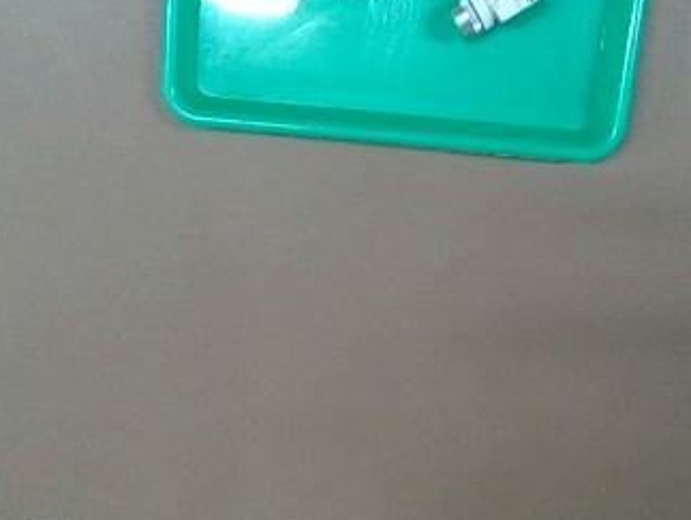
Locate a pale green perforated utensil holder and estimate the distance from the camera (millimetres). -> I don't see a pale green perforated utensil holder.
